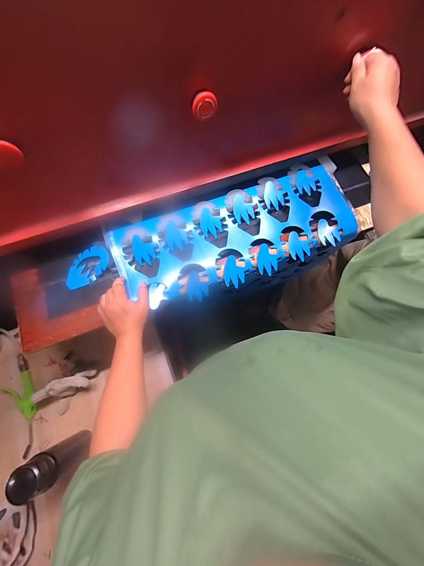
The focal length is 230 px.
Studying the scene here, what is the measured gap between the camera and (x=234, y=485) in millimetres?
169

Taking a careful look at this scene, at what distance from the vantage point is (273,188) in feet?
1.821

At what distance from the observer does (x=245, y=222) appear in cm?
55.0

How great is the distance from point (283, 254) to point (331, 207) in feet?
0.668

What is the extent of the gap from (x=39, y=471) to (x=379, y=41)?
39.75 inches

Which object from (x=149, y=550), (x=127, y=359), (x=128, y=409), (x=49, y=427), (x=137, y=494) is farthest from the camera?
(x=49, y=427)

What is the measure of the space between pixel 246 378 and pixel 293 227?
1.362 feet

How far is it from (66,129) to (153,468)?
70.6 cm

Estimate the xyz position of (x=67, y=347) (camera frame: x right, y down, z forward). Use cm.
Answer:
(-46.5, 20.7, 72.3)

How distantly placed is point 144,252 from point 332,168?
526mm

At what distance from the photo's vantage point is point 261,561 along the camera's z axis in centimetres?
13.3

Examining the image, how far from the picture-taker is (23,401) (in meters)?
0.661

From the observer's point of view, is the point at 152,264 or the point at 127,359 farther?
the point at 152,264

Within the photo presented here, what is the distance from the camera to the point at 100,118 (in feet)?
1.905

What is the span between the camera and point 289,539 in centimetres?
13.3

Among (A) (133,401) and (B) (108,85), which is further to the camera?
(B) (108,85)

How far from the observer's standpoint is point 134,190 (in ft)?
2.278

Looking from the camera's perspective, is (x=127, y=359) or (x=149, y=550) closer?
(x=149, y=550)

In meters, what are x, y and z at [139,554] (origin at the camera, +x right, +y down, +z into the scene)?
(-0.053, 0.197, 0.164)

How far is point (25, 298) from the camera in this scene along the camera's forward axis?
513 millimetres

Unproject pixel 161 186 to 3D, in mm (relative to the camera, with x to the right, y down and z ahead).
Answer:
(-162, -304, 715)

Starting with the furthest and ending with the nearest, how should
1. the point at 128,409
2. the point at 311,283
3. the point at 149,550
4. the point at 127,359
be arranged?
the point at 311,283 → the point at 127,359 → the point at 128,409 → the point at 149,550

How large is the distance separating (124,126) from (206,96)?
38.0 centimetres
